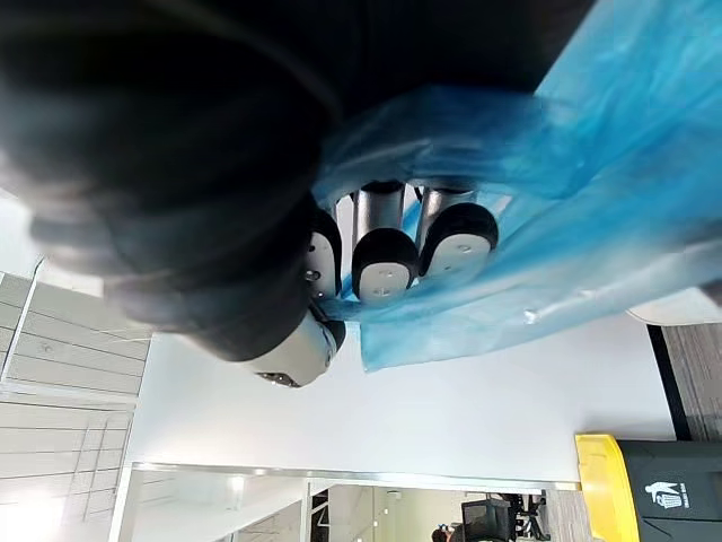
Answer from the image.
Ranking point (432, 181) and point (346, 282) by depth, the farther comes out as point (346, 282).
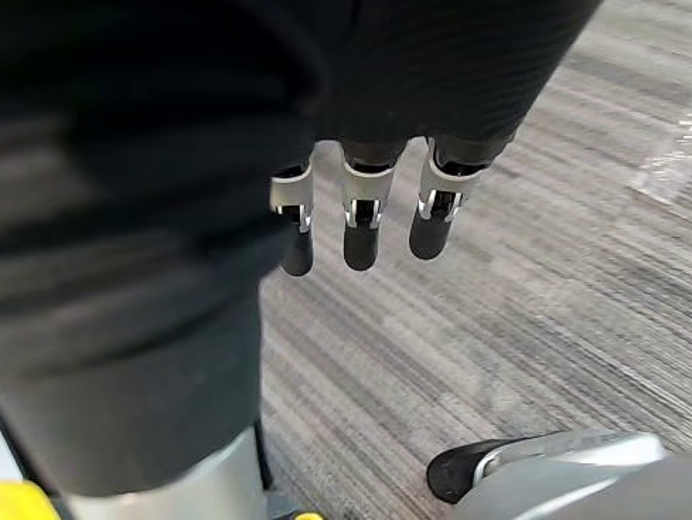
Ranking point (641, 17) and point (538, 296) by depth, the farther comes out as point (641, 17).
